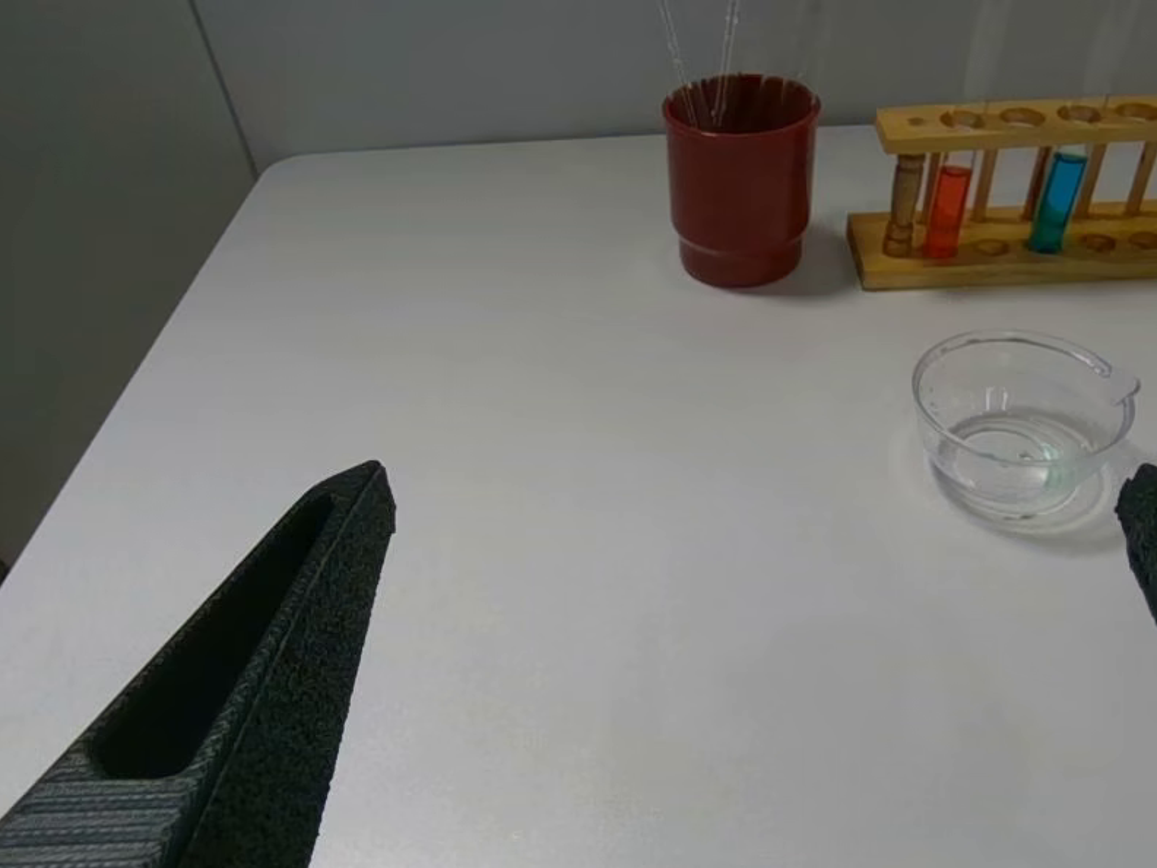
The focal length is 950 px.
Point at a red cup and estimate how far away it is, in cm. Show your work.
Position in the image: (751, 224)
Edges: (742, 75), (742, 287)
Apparent span = 287 − 75 = 212 px
True span ≈ 11.3 cm
Distance from the camera = focal length × true span / apparent span = 950 × 11.3 / 212 = 50.6 cm
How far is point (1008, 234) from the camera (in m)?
0.524
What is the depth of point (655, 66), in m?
0.649
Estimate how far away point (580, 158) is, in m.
0.646
